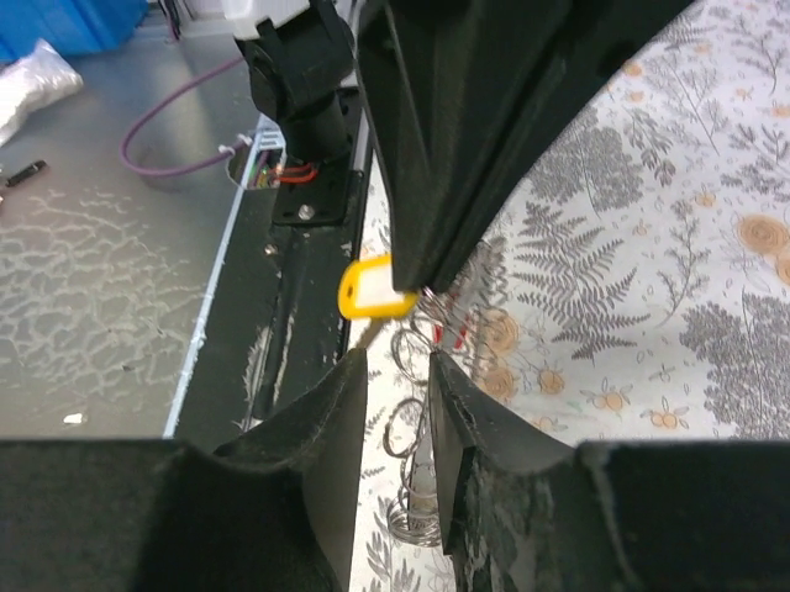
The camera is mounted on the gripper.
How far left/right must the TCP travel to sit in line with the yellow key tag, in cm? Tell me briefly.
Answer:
1.1 centimetres left, more or less.
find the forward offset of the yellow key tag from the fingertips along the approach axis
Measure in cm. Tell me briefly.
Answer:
Around 3.0 centimetres to go.
